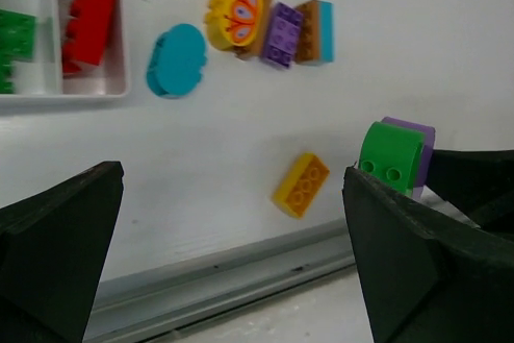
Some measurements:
Consider two claims. First: the green square lego @ x=9, y=30 is farther from the lens than the purple lego @ x=282, y=35. Second: the purple lego @ x=282, y=35 is farther from the lens than the green square lego @ x=9, y=30. Which one is wrong, the second claim or the first claim? Return JSON. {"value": "the first claim"}
Which side edge of the image is the green square lego @ x=9, y=30 not nearer to than the teal rounded lego @ x=178, y=60, right or left? Return JSON. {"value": "right"}
If the photo were rotated 180 degrees, which side of the teal rounded lego @ x=178, y=60 would the green square lego @ x=9, y=30 be on, left or right? Return JSON. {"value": "right"}
Suppose someone nudged the purple lego @ x=282, y=35 farther from the gripper. In the camera's view, would it shift right or left? Return JSON. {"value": "right"}
